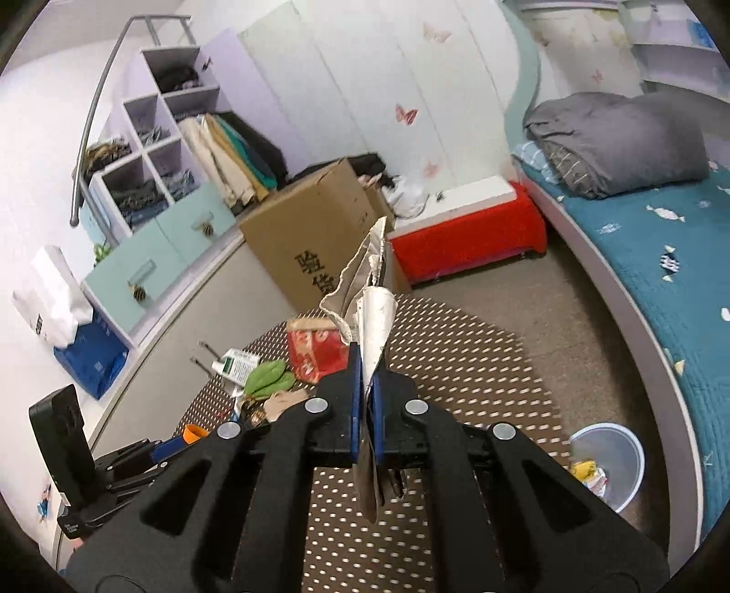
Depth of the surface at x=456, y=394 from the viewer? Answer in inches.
The depth is 9.6 inches.

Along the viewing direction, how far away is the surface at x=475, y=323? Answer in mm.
Roughly 303 millimetres from the viewpoint.

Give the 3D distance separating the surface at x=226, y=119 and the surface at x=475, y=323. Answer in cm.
153.5 centimetres or so.

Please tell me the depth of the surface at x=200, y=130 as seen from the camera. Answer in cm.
101.3 centimetres from the camera.

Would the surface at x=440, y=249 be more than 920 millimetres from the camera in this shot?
Yes.

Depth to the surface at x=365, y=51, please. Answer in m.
1.116 metres, roughly.

